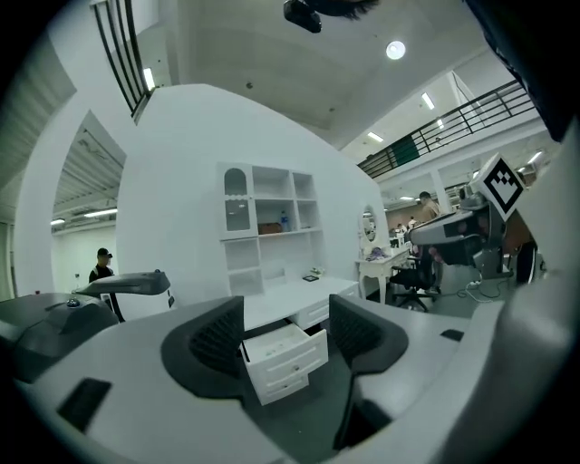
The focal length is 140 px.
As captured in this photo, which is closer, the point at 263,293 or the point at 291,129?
the point at 263,293

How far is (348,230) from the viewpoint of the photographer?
196.3 cm

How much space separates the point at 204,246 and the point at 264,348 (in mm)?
1033

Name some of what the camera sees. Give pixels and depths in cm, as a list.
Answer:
- open drawer (283, 354): 48.7 cm

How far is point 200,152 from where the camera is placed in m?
1.282

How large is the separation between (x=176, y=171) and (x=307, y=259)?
178.5cm

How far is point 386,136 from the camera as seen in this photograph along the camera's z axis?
4478 millimetres

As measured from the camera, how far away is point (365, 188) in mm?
2333

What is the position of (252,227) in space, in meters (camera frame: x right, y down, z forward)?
(-0.308, -0.007, 1.114)

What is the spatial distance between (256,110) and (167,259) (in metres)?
2.250

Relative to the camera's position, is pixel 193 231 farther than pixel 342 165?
No

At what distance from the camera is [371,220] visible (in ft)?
7.428

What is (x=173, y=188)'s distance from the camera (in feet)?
3.759

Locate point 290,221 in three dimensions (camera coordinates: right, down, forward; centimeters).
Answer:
(0.8, -7.5, 142.4)

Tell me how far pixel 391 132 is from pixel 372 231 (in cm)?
519.6

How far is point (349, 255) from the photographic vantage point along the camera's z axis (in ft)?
6.257

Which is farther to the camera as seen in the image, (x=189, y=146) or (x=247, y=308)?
(x=189, y=146)

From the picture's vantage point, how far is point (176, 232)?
1.129 metres
